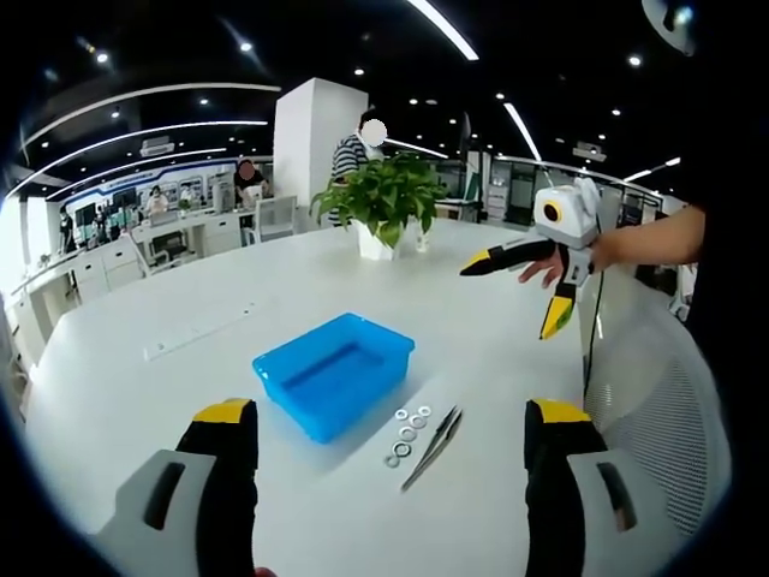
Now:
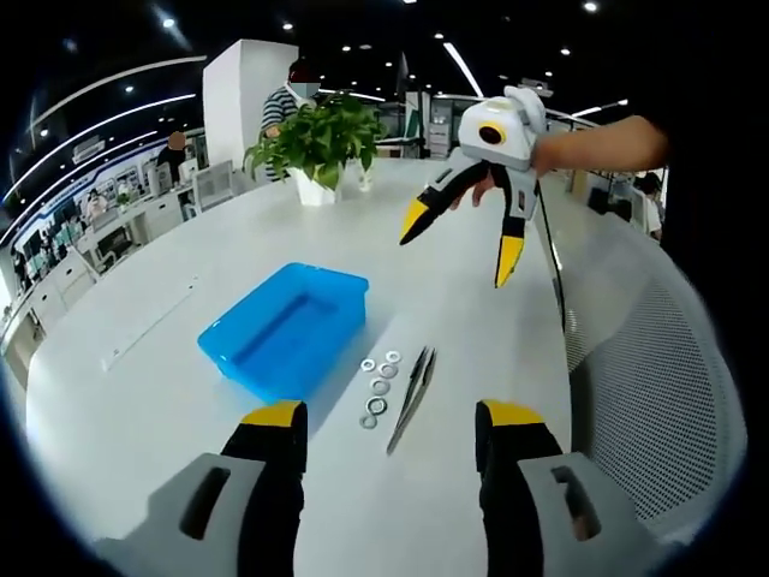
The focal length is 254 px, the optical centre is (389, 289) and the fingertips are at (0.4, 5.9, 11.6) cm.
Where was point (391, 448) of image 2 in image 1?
[407, 486]
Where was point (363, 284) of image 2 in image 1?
[409, 344]
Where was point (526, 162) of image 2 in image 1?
[581, 241]
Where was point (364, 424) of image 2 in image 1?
[388, 463]
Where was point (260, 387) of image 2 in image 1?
[301, 415]
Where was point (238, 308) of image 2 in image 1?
[294, 343]
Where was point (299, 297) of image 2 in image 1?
[349, 345]
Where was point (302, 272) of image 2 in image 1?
[355, 323]
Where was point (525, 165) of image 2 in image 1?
[580, 243]
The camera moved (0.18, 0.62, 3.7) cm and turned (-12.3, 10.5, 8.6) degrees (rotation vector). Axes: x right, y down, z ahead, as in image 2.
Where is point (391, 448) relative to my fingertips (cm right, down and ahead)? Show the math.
Same point in image 1: (407, 486)
Lens distortion: too large to triangulate
Depth by eye ≈ 17.8 cm
Right of the camera ≈ 0.2 cm
Down from the camera ≈ 13.0 cm
Offset = (right, down, depth) - fingertips = (0.2, 13.0, 17.8) - (0.4, 5.9, 11.6) = (-0.2, 7.1, 6.2) cm
Would the fingertips close on that exact spot? no
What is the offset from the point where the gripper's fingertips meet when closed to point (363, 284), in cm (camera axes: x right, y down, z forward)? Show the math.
Same point in image 1: (409, 344)
Lens distortion: small
Corrected for the turn = (409, 344) rotated by (12.3, -10.5, -8.6) degrees = (366, 289)
Disparity in y = 289 - 284 = 5 px, too small to triangulate
Depth by eye ≈ 28.1 cm
Right of the camera = (x - centre x) * depth / focal length = (363 - 389) * 28.1 / 254 = -2.9 cm
Down from the camera = (y - centre y) * depth / focal length = (284 - 289) * 28.1 / 254 = -0.6 cm
Offset = (right, down, depth) - fingertips = (-2.9, -0.6, 28.1) - (0.4, 5.9, 11.6) = (-3.3, -6.5, 16.5) cm
Would the fingertips close on that exact spot? no
